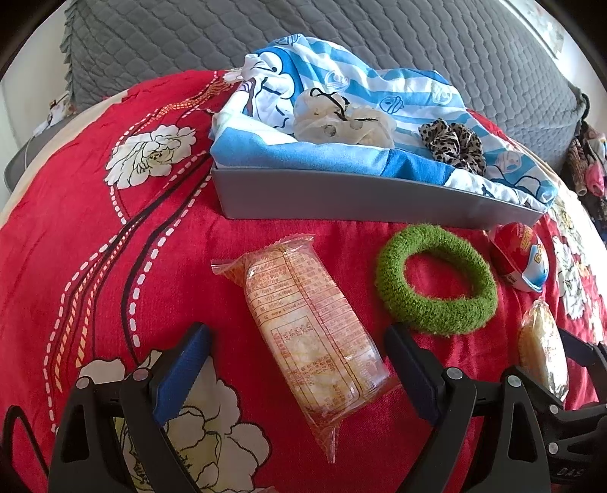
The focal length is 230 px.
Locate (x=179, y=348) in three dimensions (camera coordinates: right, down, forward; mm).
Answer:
(-50, 36, 82)

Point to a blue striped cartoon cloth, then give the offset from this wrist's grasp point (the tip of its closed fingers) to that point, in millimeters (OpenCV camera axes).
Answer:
[341, 83], offset (53, -261, 104)

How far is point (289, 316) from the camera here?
9.1cm

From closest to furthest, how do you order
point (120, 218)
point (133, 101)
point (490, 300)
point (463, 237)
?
point (490, 300), point (120, 218), point (463, 237), point (133, 101)

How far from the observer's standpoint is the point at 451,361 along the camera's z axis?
100 mm

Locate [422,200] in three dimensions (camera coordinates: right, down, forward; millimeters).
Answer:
(79, -39, 135)

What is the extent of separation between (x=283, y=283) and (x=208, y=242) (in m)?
0.061

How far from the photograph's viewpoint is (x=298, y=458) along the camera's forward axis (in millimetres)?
76

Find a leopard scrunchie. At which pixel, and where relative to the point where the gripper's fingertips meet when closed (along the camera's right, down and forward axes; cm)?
(453,146), offset (14.5, -14.2, 3.6)

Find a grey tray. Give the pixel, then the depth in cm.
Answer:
(341, 197), 13.4 cm

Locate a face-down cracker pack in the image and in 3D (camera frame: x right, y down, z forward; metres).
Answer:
[307, 330], at (0.003, 0.027, 0.088)

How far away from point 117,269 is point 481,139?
38.4 cm

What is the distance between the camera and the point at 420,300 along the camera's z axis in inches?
4.13

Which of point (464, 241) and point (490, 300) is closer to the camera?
point (490, 300)

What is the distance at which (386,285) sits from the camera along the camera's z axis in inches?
4.50

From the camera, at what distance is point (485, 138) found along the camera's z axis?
19.6 cm

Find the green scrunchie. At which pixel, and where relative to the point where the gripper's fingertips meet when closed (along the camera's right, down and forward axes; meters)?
(436, 322), offset (0.068, -0.003, -0.030)

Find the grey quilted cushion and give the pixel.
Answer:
[189, 34]

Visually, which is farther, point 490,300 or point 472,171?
point 472,171

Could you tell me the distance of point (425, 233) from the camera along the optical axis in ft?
0.416

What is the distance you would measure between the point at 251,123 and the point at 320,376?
0.412ft

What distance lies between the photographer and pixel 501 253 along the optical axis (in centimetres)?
12.5

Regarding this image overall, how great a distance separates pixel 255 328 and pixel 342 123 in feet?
0.426
